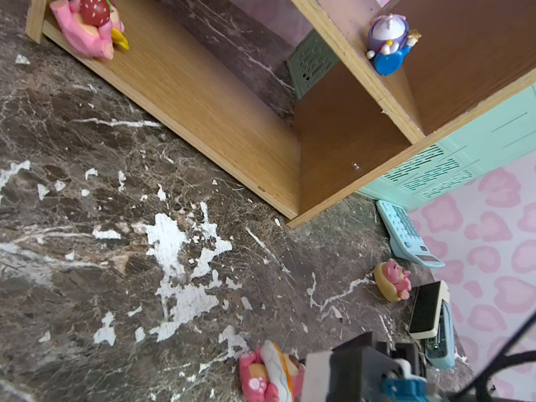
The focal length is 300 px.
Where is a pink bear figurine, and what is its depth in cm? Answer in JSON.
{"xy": [391, 278], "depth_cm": 47.0}
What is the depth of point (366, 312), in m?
0.433
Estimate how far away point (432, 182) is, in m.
0.585
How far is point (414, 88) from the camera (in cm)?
31.0
